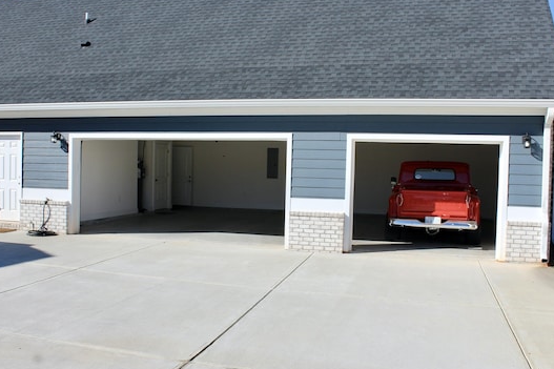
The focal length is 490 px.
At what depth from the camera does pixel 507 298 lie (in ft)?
22.2

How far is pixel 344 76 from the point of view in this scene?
32.5ft

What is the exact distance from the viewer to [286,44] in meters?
11.2

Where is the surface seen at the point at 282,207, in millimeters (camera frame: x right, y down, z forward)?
(191, 853, 18057)

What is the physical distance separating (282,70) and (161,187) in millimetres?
8252

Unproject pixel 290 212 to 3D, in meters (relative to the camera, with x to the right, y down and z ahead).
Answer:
(0.28, 0.58, 10.01)

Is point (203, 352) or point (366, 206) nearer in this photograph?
point (203, 352)

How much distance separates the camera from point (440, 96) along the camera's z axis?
898cm

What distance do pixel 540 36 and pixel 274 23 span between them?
5878 millimetres

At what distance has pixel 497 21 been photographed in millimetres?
10460

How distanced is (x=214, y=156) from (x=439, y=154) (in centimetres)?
824

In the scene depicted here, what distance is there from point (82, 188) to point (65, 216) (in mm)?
1330

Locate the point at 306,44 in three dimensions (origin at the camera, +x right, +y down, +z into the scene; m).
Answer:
(0.67, -3.17, 11.06)

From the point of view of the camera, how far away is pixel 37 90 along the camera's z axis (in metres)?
11.7

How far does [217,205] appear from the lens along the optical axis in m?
18.8

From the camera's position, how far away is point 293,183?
10.0 meters

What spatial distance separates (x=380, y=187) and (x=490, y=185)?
149 inches

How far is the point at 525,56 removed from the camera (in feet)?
31.0

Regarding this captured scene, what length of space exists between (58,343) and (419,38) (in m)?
9.04

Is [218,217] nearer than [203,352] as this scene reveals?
No

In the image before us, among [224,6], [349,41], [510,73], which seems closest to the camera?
[510,73]

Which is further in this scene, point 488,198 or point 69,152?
point 488,198

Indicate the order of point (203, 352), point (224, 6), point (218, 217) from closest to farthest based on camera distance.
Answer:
point (203, 352), point (224, 6), point (218, 217)
